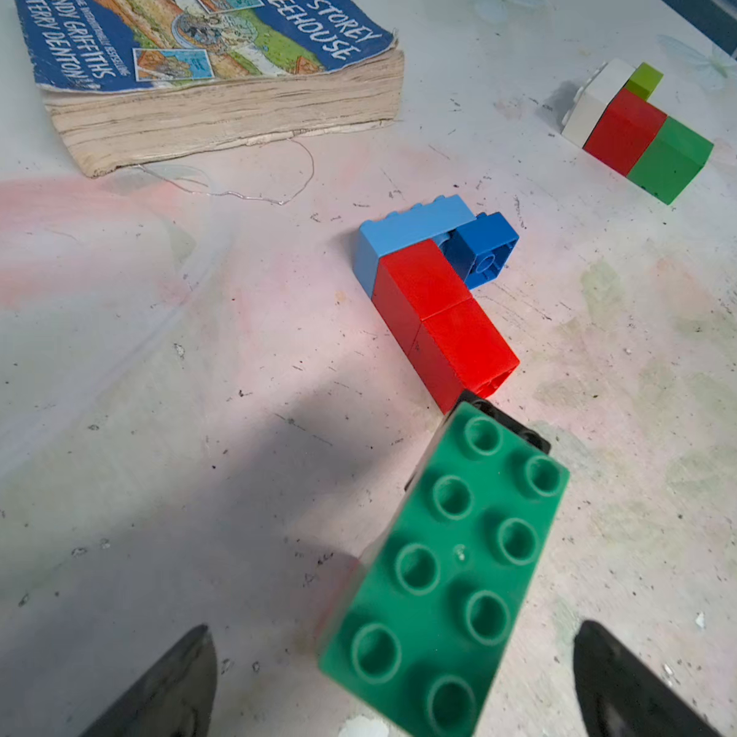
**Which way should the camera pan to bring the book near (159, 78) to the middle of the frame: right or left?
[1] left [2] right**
1

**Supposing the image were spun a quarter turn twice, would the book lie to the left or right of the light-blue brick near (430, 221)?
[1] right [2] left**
1

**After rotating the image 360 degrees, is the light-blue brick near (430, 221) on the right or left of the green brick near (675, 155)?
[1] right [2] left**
2

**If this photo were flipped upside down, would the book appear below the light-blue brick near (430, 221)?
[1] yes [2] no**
1

